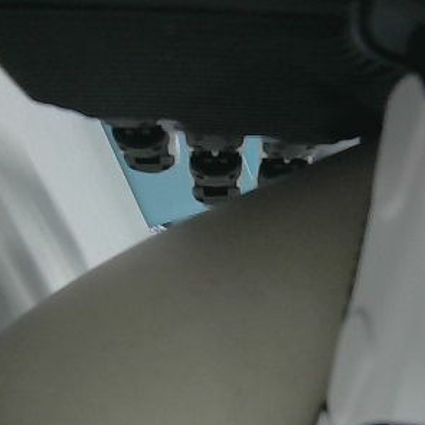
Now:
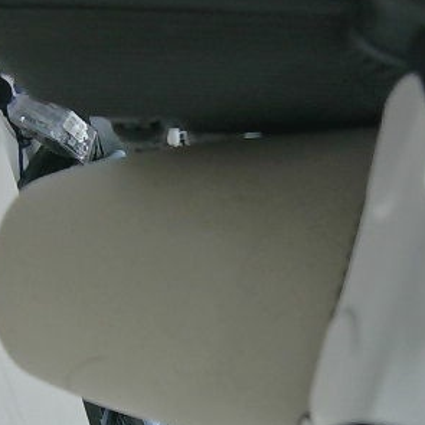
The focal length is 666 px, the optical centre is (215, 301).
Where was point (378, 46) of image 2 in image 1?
on the gripper
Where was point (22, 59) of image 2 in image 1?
on the gripper
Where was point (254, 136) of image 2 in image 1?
moved
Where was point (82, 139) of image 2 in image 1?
hidden
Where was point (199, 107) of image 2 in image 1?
on the gripper
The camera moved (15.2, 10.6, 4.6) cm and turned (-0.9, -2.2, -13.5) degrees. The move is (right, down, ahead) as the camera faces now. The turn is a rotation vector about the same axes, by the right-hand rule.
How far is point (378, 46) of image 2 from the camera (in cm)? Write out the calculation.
Match in image 1: it moves with the camera, so can't triangulate
Estimated depth ≈ 7.4 cm
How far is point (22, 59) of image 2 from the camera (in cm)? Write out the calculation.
Match in image 1: it moves with the camera, so can't triangulate
Estimated depth ≈ 8.3 cm
